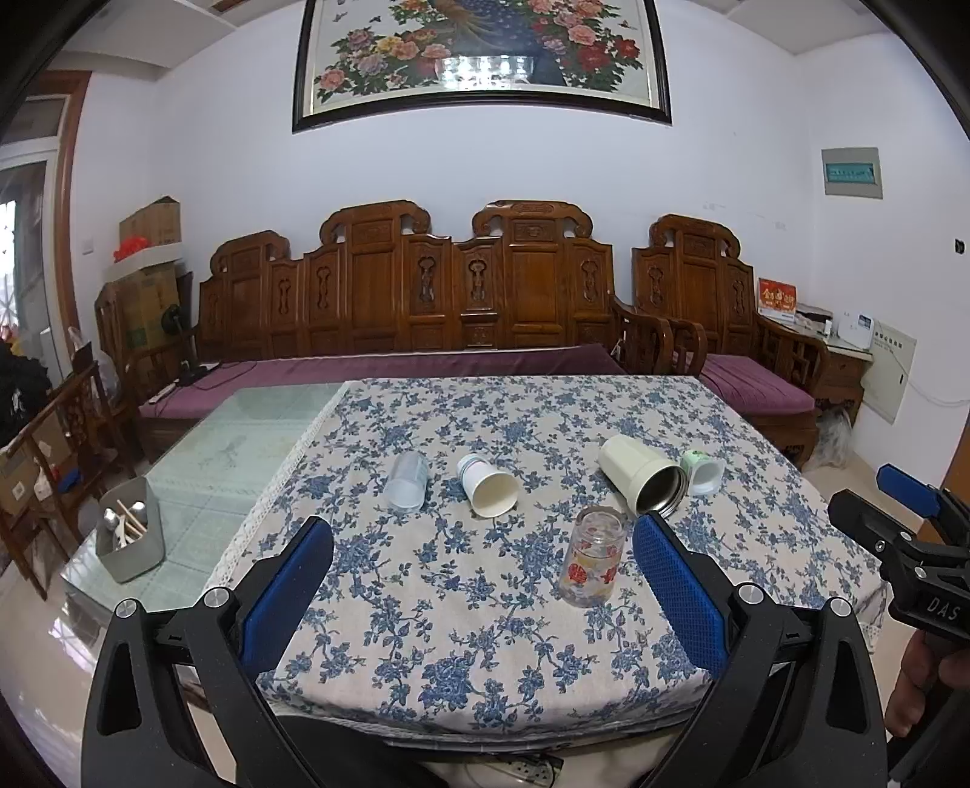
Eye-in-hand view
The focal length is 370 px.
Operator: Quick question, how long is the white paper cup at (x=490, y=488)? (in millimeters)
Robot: I'd put the white paper cup at (x=490, y=488) at 94 millimeters.
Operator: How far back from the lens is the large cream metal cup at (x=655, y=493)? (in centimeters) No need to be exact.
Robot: Maybe 50 centimeters.
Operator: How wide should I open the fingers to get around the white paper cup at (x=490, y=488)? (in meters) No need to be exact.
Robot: Somewhere near 0.06 meters.
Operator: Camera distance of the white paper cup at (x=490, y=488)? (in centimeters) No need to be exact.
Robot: Roughly 49 centimeters from the viewpoint.
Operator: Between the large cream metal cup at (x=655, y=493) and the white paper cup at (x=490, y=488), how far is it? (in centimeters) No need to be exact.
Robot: ~24 centimeters
